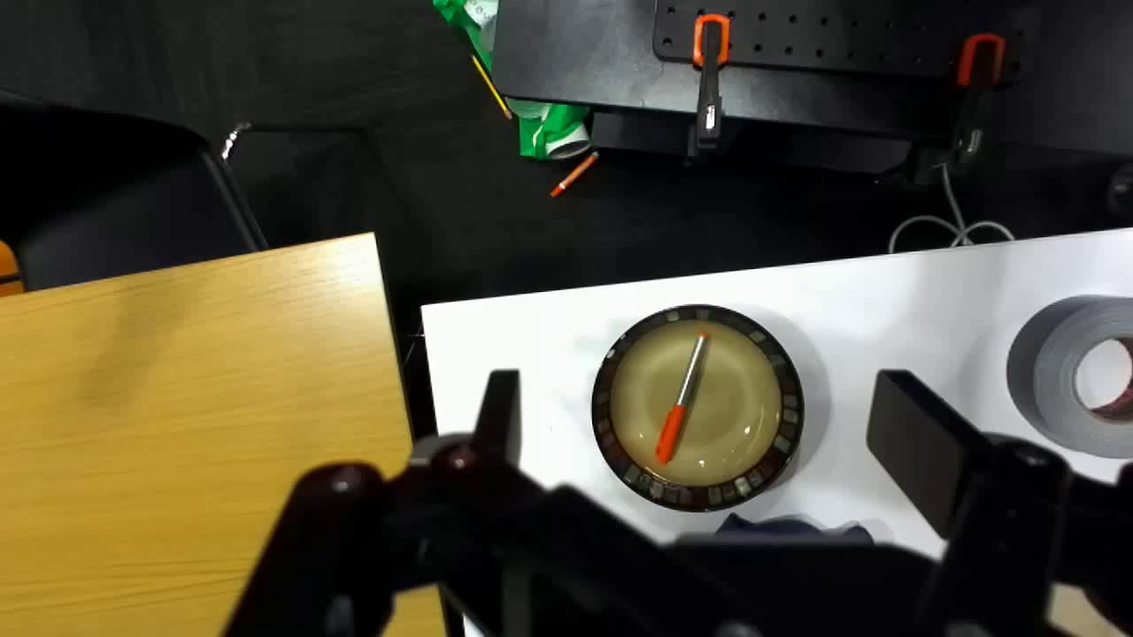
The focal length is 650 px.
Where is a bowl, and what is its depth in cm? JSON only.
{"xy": [739, 397], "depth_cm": 66.0}
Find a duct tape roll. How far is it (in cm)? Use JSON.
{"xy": [1058, 380], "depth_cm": 58.2}
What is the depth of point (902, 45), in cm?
54.7
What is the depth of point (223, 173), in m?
0.948
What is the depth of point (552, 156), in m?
1.309
